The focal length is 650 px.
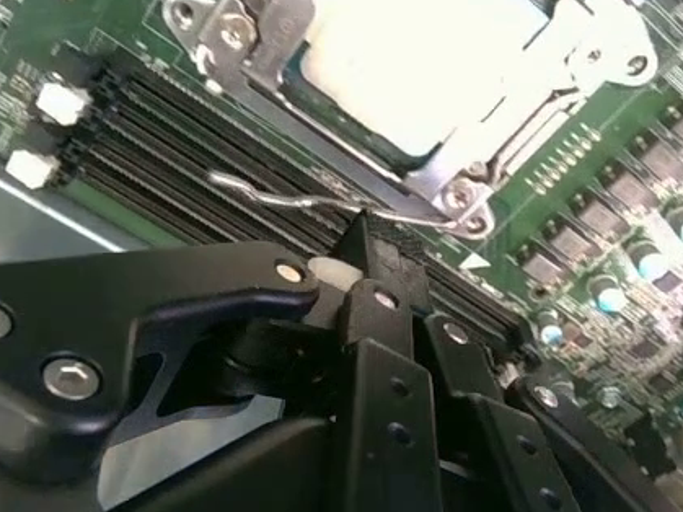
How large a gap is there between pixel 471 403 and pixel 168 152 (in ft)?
0.358

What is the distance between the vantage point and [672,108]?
0.545 feet

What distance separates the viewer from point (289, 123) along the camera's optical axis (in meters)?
0.169

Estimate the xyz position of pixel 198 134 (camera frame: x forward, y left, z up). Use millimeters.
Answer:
(171, 38, 32)

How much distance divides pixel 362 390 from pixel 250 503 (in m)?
0.024

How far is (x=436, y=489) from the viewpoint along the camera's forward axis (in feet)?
0.254

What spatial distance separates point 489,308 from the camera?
0.645 ft

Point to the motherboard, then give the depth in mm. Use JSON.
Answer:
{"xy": [30, 48], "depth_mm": 162}

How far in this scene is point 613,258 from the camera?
0.190 m

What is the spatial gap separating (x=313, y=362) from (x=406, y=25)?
0.082 meters

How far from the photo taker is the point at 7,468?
0.224 ft

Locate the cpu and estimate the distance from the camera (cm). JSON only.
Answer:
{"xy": [427, 38], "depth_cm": 15.1}

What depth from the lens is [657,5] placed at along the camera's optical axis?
153 millimetres

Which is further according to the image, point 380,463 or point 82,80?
point 82,80

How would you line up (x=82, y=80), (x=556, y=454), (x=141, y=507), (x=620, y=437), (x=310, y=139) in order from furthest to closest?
(x=620, y=437) → (x=310, y=139) → (x=82, y=80) → (x=556, y=454) → (x=141, y=507)

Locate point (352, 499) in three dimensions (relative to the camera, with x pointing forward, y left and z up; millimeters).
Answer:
(69, -1, -27)

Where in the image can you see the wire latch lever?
[307,201]

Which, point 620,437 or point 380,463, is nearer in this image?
point 380,463

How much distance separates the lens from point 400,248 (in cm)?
15.6

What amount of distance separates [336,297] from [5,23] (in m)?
0.109
